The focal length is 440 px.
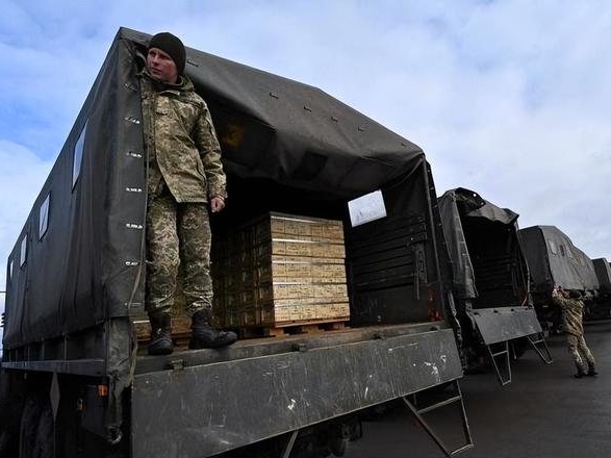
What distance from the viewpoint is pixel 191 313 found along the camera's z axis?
2679 mm

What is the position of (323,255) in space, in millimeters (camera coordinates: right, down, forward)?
(180, 268, 4479)

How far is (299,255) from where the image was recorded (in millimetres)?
4306

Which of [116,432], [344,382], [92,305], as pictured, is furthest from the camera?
[344,382]

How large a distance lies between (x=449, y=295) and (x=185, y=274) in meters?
2.65

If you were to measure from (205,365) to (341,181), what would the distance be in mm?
2477

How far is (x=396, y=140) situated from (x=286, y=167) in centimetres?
132

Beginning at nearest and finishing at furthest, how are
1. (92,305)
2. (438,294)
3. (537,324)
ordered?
(92,305)
(438,294)
(537,324)

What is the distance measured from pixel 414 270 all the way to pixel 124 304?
3.16 meters

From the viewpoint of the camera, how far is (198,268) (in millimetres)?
2757

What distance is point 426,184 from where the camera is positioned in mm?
4570

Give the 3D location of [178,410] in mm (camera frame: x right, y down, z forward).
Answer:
(-600, 858, 2100)

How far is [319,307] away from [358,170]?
1373mm

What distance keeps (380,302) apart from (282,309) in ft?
4.94

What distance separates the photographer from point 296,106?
3.60m

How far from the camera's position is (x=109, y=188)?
231 cm

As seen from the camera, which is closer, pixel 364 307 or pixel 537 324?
pixel 364 307

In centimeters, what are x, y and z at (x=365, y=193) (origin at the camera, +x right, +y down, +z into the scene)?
(68, -40, 496)

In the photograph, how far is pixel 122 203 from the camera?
2.31 metres

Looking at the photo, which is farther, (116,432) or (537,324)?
(537,324)

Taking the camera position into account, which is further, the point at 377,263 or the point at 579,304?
the point at 579,304

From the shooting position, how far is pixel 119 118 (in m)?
2.44

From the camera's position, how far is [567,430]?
4989 millimetres
